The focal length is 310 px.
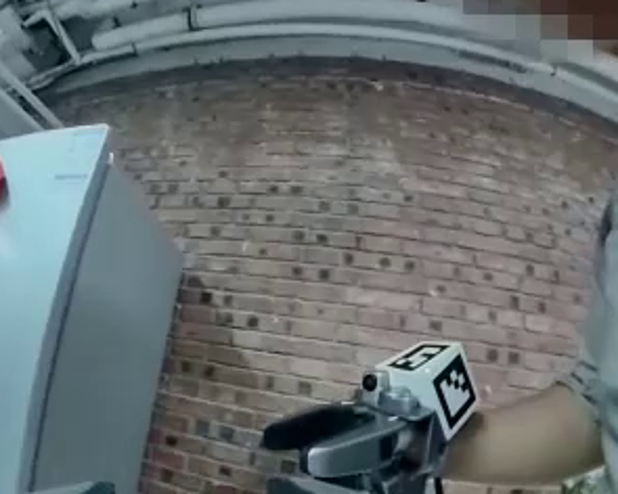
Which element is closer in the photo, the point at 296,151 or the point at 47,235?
the point at 47,235

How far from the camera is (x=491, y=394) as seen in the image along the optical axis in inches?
36.36

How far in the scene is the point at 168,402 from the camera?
833 mm

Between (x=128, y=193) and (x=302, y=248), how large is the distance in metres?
0.61

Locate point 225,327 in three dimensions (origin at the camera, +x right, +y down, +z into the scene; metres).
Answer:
(-0.256, 0.250, 0.950)

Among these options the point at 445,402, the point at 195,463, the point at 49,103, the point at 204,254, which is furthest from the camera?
the point at 49,103

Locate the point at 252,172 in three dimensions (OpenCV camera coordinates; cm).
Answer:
(-19.9, -27.9, 119.4)

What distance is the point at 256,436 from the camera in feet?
2.68

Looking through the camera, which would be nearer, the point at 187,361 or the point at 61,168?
the point at 61,168

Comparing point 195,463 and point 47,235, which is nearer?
point 47,235

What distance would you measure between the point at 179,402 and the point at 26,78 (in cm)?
199.7

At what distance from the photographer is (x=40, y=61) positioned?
4.247 ft

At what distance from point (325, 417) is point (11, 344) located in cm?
44.9

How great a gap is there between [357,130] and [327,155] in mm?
173

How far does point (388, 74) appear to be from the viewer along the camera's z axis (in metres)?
1.45

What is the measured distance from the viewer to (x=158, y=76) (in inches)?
57.35

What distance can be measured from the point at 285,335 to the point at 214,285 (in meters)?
0.29

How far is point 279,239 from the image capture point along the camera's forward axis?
1084 mm

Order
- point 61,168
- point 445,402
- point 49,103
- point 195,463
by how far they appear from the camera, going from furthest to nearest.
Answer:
point 49,103 → point 195,463 → point 61,168 → point 445,402

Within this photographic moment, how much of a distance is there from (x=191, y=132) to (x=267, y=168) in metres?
0.38

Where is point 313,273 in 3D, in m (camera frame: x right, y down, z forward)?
(0.014, 0.082, 1.041)

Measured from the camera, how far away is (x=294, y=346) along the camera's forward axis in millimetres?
941

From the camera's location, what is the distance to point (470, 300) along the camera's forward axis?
1038 millimetres
